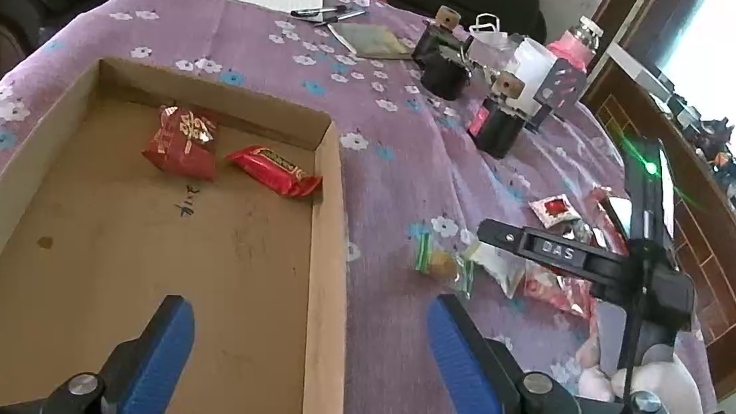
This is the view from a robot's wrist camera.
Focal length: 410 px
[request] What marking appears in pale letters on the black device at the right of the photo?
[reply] The letters "DAS"
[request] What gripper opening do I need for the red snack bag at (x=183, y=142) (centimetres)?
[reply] Approx. 4.6 cm
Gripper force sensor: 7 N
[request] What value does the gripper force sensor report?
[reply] 7 N
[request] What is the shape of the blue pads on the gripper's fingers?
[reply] The blue pads are elongated and roughly rectangular.
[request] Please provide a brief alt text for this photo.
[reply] Gripper above a table with packaged snacks
